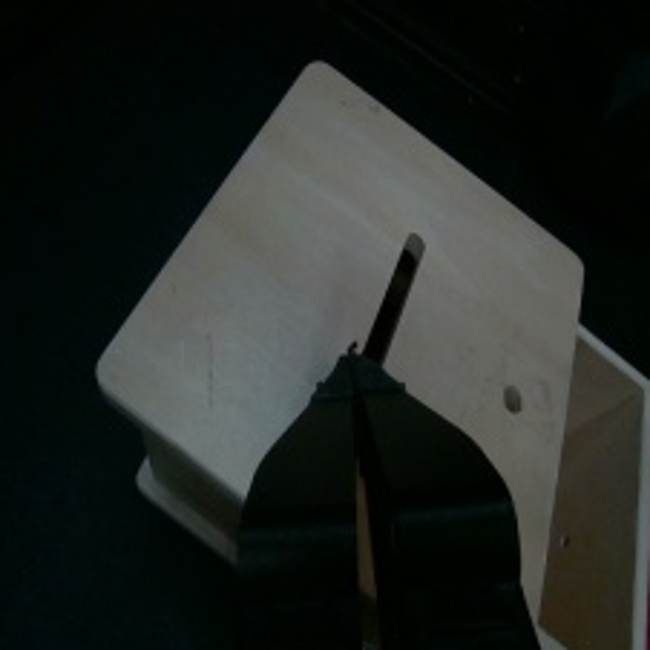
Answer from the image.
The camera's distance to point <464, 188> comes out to 20 cm.
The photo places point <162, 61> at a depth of 34 cm.
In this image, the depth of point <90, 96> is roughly 31 cm.
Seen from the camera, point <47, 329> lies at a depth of 25 cm.
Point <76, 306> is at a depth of 26 cm.
